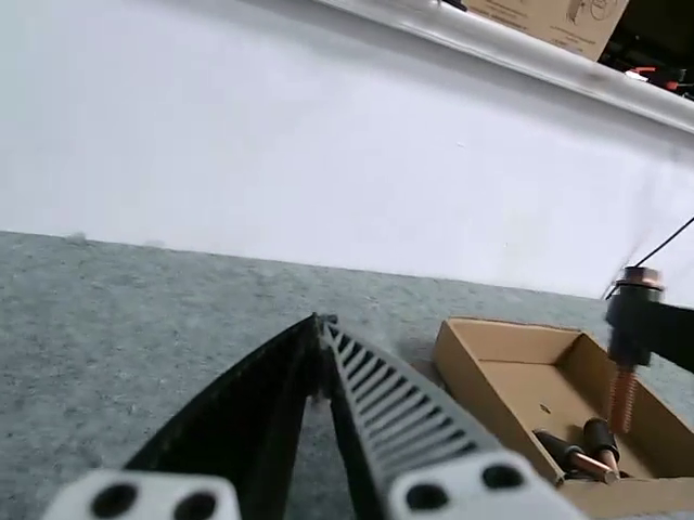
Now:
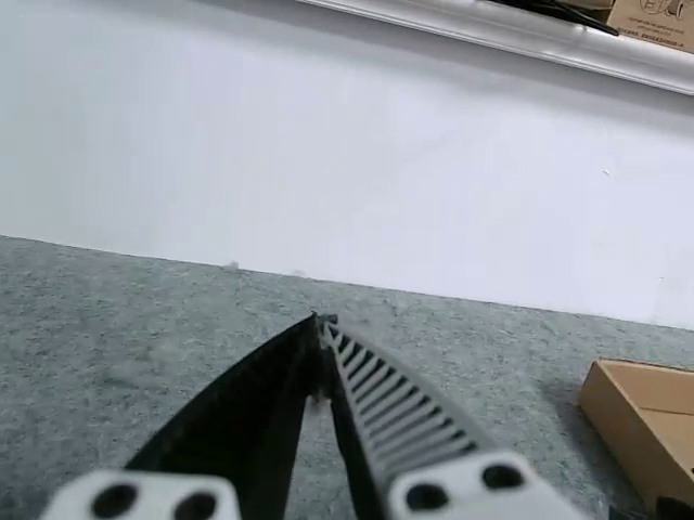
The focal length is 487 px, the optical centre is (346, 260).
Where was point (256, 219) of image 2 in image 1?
[102, 183]
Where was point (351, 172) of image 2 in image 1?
[211, 135]
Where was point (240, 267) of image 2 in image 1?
[87, 237]
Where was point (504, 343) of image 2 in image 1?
[367, 308]
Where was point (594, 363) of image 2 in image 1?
[444, 322]
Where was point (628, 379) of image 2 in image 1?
[471, 335]
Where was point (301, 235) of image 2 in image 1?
[157, 202]
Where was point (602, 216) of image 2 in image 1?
[455, 187]
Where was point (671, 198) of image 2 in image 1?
[514, 171]
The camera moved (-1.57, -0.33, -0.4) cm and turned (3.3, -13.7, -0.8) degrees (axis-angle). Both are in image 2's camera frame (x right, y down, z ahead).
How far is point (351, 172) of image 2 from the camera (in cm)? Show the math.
In image 1: (211, 135)
Lens distortion: small
With the camera's turn undone = (211, 135) rotated by (-3.3, 13.7, 0.8) degrees = (333, 167)
Parallax in x = 333 − 351 = -18 px
Pixels from centre = 333 − 346 = -13 px
Depth = (focal length × move right − pixels from centre × move ahead) ÷ parallax = (487 × (-1.57) − (-13) × (-0.4)) ÷ (-18) = (-764.59 − 5.2) ÷ (-18) = -769.79 ÷ (-18) = 42.8 cm
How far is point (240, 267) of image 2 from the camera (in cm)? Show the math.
In image 1: (87, 237)
Lens distortion: small
With the camera's turn undone = (87, 237) rotated by (-3.3, 13.7, 0.8) degrees = (222, 263)
Parallax in x = 222 − 240 = -18 px
Pixels from centre = 222 − 346 = -124 px
Depth = (focal length × move right − pixels from centre × move ahead) ÷ parallax = (487 × (-1.57) − (-124) × (-0.4)) ÷ (-18) = (-764.59 − 49.6) ÷ (-18) = -814.19 ÷ (-18) = 45.2 cm
